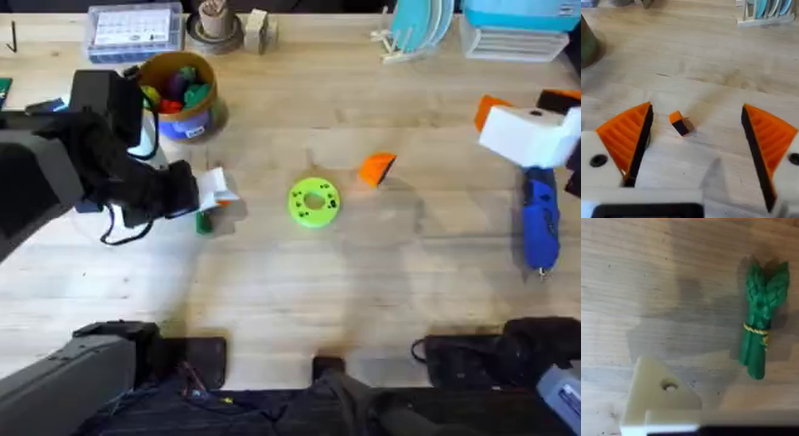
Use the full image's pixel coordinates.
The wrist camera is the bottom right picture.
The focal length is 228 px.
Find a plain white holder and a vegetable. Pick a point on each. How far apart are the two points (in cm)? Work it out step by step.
Plain white holder: pixel (659, 400), depth ≈ 10.6 cm
Vegetable: pixel (759, 317), depth ≈ 18.3 cm
Difference across the image ≈ 7.9 cm
Depth difference = 18.3 − 10.6 = 7.7 cm
Straight-line distance = √(difference across the image² + depth difference²) = √(7.9² + 7.7²) = 11.0 cm
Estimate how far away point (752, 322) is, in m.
0.19
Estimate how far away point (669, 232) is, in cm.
15.8
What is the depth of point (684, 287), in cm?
17.6
